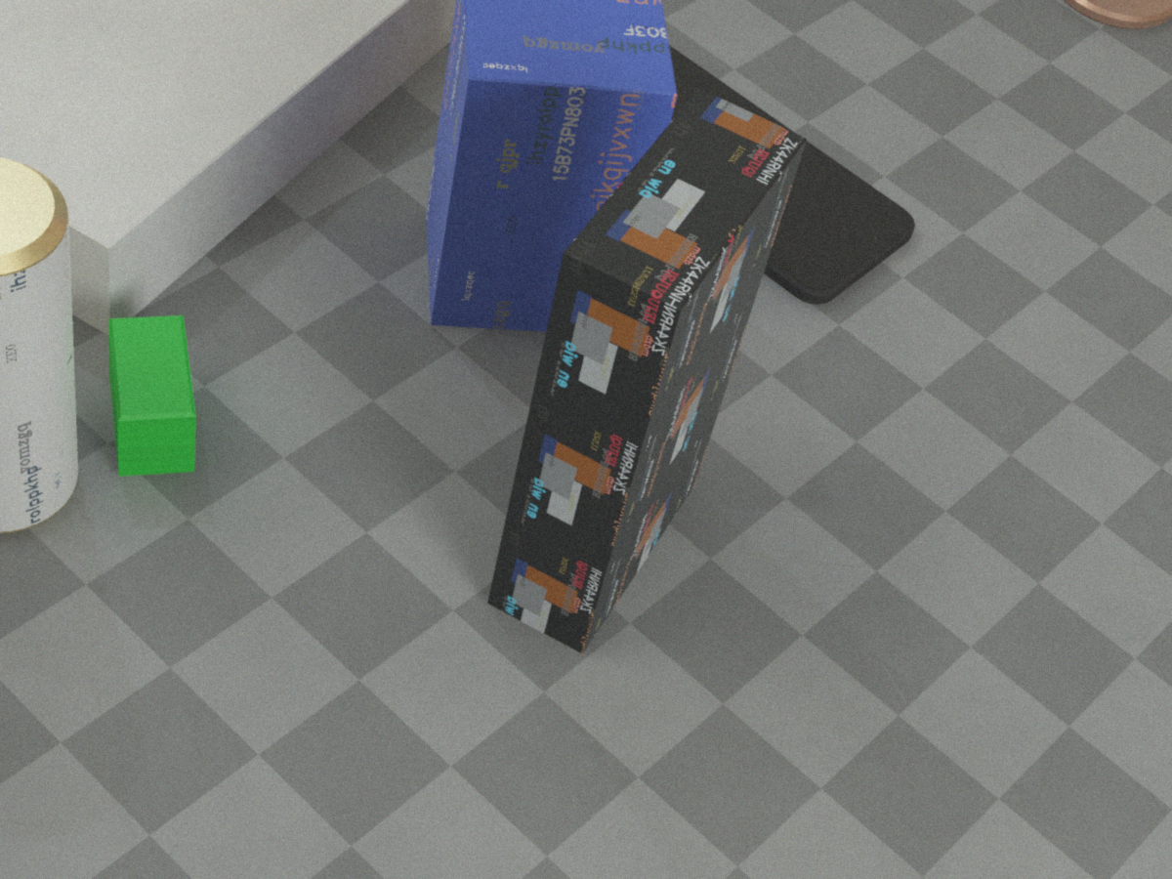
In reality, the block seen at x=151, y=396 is 0.03 m wide.
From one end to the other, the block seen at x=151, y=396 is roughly 0.06 m.
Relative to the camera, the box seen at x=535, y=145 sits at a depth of 0.74 m.
